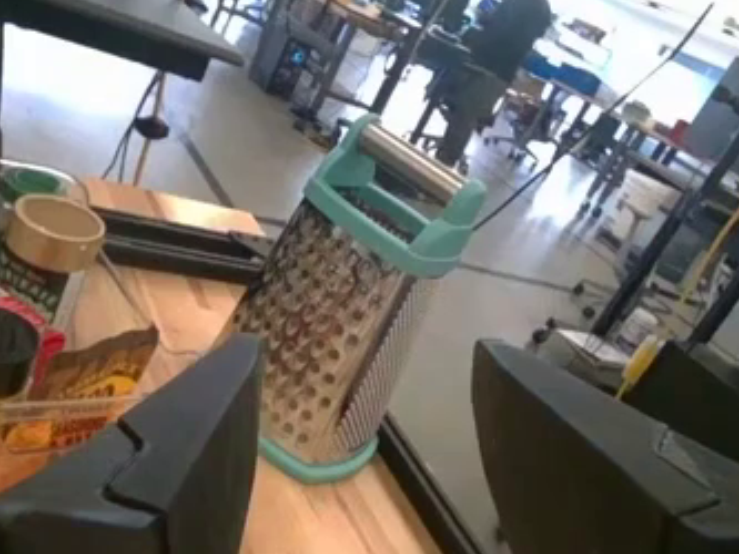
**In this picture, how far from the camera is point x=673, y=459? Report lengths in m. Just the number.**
0.071

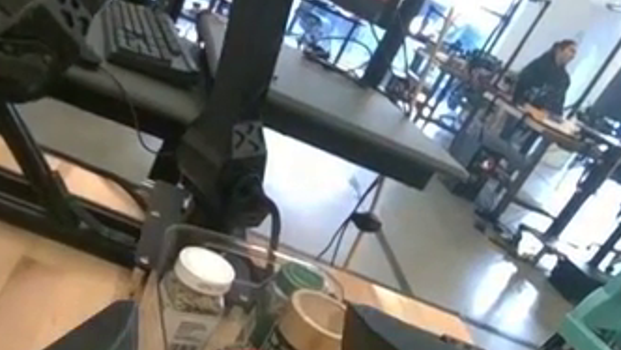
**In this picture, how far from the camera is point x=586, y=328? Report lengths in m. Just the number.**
0.471

